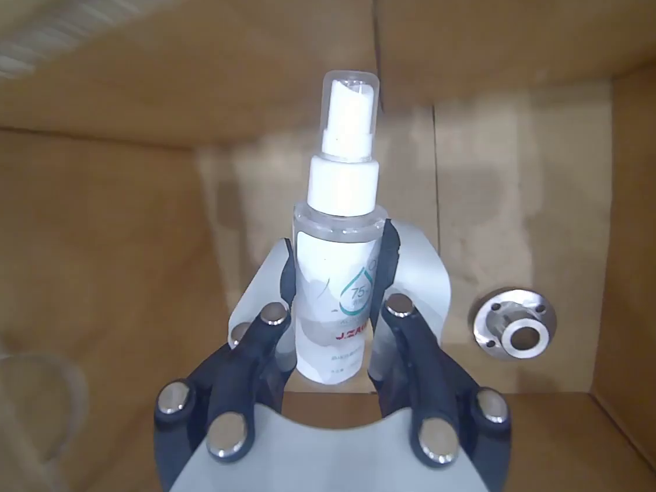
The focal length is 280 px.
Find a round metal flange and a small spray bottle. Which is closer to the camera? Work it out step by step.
Round metal flange: at (514, 324), depth ≈ 17.9 cm
Small spray bottle: at (341, 180), depth ≈ 10.2 cm
Comparison: 10.2 < 17.9
Closer: small spray bottle
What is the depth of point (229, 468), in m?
0.052
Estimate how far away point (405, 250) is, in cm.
10.5
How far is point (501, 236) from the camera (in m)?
0.188
